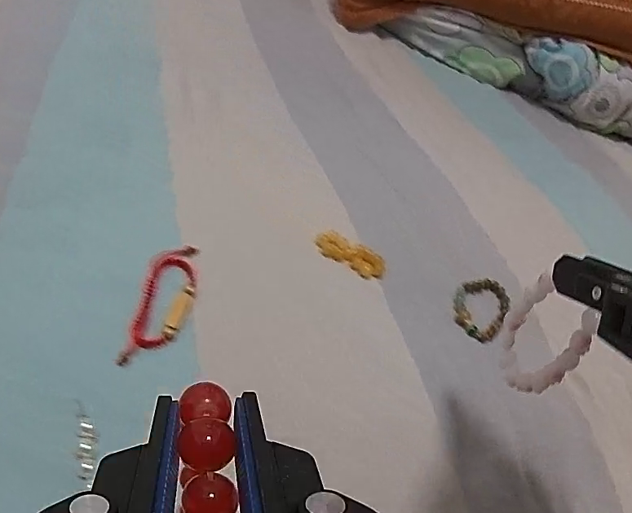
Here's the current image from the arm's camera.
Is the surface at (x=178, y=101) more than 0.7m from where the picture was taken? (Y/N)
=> N
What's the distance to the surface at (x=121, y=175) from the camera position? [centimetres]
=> 42.3cm from the camera.
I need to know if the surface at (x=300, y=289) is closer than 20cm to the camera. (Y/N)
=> N
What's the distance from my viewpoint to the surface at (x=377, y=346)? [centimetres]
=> It's about 35.1cm away.
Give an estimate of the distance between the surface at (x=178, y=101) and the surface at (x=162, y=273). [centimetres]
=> About 28.2cm, straight-line.
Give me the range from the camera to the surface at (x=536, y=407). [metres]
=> Close to 0.351m.
